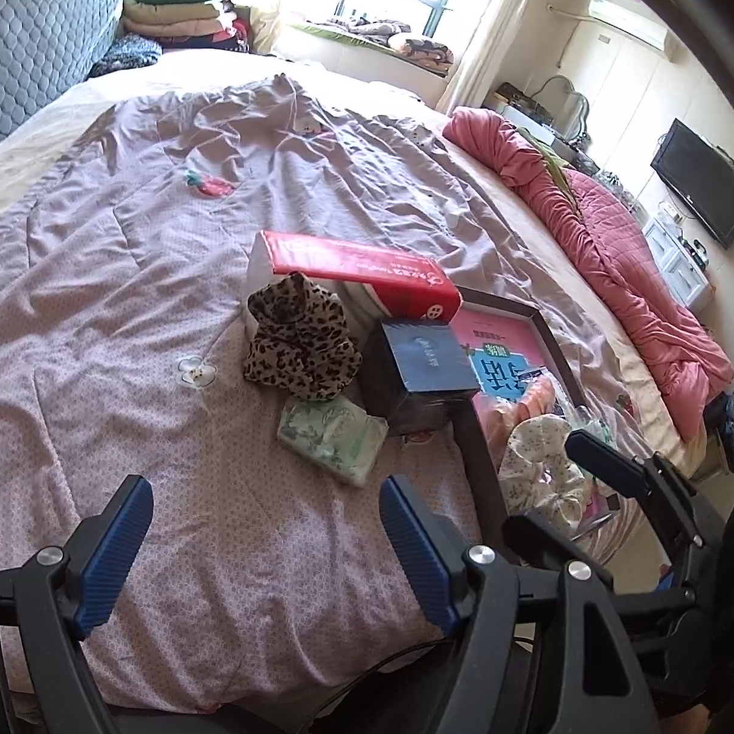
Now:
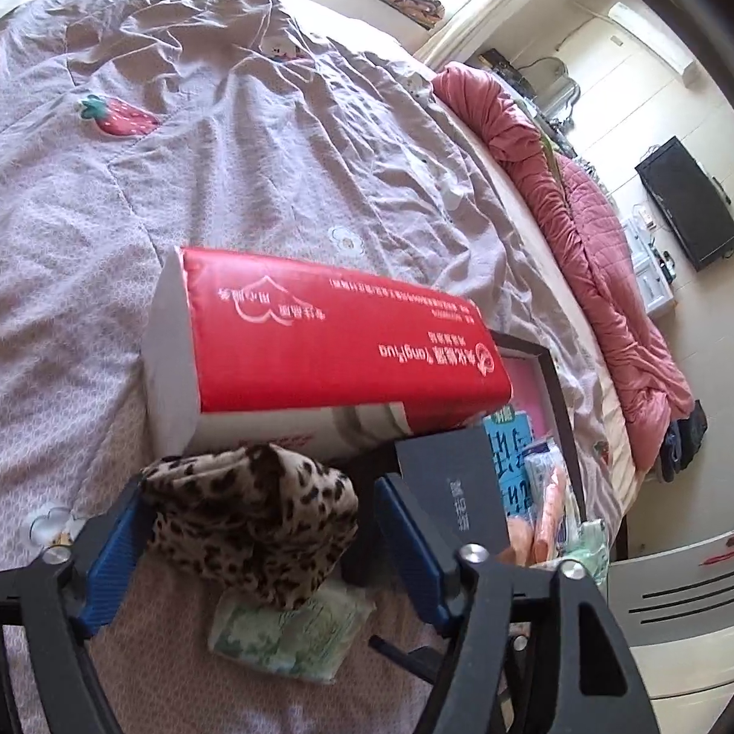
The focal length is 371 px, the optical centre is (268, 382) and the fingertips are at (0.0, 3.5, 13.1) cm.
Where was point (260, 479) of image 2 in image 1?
[296, 283]
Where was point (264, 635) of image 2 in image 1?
[313, 428]
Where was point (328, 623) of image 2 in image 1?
[354, 424]
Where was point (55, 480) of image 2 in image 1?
[195, 347]
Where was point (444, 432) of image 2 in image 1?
[418, 323]
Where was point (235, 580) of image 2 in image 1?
[292, 371]
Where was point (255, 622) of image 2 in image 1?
[306, 418]
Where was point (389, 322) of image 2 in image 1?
[366, 256]
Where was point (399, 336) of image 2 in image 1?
[370, 262]
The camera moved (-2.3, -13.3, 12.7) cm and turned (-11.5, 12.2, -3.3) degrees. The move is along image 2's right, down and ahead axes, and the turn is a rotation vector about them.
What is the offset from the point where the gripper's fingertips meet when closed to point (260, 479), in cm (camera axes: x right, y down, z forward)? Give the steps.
Same point in image 1: (296, 283)
Lens distortion: small
Corrected for the turn = (296, 283) rotated by (11.5, -12.2, 3.3) degrees = (224, 196)
Shift in y = 196 - 479 = -283 px
Pixels from centre = 196 - 382 = -186 px
Depth = (focal length * move down - pixels from centre * move ahead) / shift = (371 * (-13.3) - (-186) * 12.7) / (-283) = (-4934.3 - (-2362.2)) / (-283) = -2572.1 / (-283) = 9.1 cm
Right of the camera = (x - centre x) * depth / focal length = (260 - 268) * 9.1 / 371 = -0.2 cm
Down from the camera = (y - centre y) * depth / focal length = (479 - 382) * 9.1 / 371 = 2.4 cm
From the fingertips = (right, down, depth) - fingertips = (-0.2, 2.4, 9.1) - (0.0, 3.5, 13.1) = (-0.2, -1.1, -4.0) cm
Would the fingertips close on that exact spot? no
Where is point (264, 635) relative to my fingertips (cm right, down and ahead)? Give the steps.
Same point in image 1: (313, 428)
Lens distortion: too large to triangulate
Estimated depth: about 13.8 cm
Right of the camera: about -0.2 cm
Down from the camera: about 11.3 cm
From the fingertips = (right, down, depth) - fingertips = (-0.2, 11.3, 13.8) - (0.0, 3.5, 13.1) = (-0.2, 7.8, 0.7) cm
Would the fingertips close on that exact spot? no
